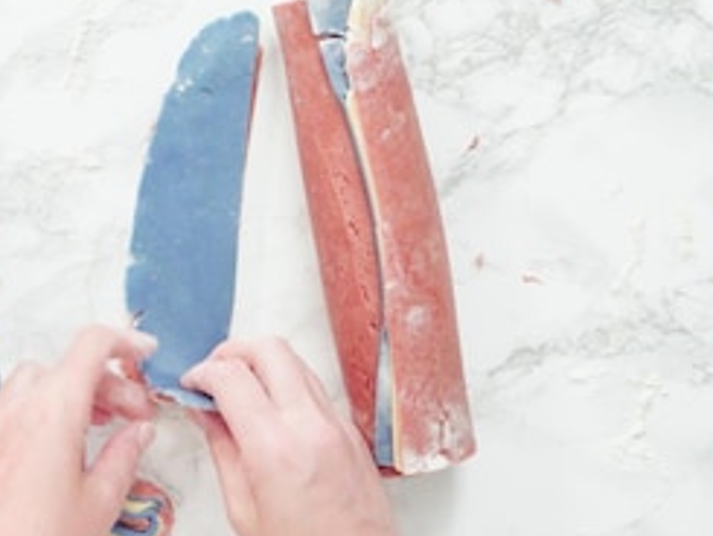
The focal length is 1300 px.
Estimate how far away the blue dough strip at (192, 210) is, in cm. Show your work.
Opposite edges: (215, 20), (175, 402)
Actual size ≈ 24.7 cm
Apparent size = √((215 − 175)² + (402 − 20)²) = 384 px
Distance = focal length × actual size / apparent size = 1300 × 24.7 / 384 = 83.6 cm
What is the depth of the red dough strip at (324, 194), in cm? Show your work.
Opposite edges: (288, 2), (372, 448)
Actual size ≈ 27.7 cm
Apparent size = √((372 − 288)² + (448 − 2)²) = 454 px
Distance = focal length × actual size / apparent size = 1300 × 27.7 / 454 = 79.3 cm
